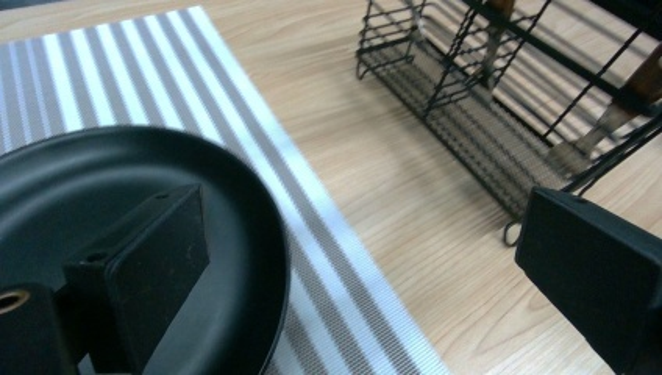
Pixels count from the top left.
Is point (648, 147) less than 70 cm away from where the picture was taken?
Yes
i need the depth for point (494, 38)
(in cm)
Roughly 23.1 cm.
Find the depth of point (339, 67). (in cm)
33.7 cm.
